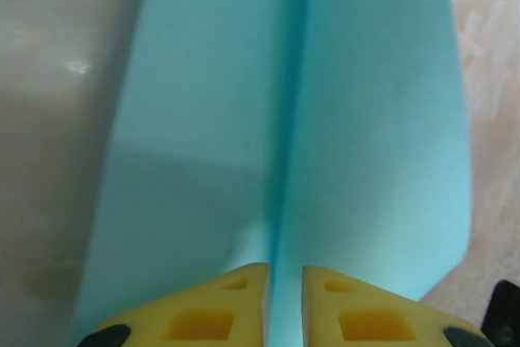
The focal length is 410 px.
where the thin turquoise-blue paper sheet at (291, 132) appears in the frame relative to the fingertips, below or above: Above.
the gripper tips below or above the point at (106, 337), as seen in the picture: Above.
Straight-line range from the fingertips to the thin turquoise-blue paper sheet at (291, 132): 4 centimeters.
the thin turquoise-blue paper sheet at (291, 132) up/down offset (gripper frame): Up 3 centimeters.
